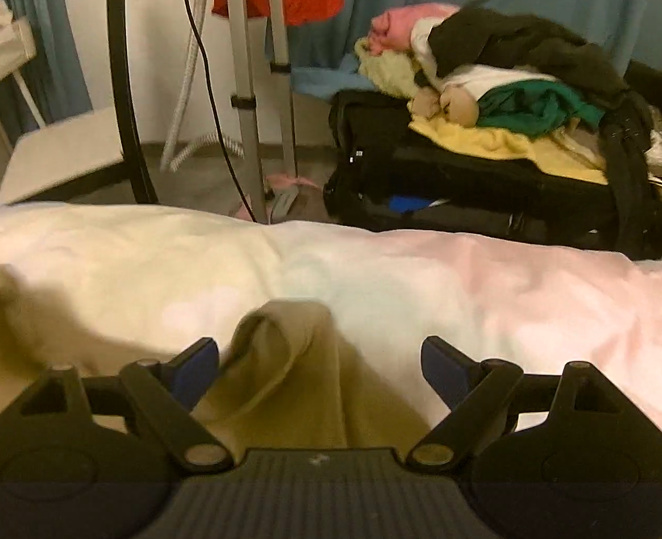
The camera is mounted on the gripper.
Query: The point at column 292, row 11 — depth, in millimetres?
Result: approx. 718 millimetres
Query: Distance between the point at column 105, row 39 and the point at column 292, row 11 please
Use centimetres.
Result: approx. 95.7 centimetres
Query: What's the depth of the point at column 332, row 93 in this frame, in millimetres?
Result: approx. 898 millimetres
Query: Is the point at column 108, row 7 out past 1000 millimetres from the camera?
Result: nope
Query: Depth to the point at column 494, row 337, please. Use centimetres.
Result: approx. 24.9 centimetres
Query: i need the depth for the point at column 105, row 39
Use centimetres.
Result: approx. 113.2 centimetres
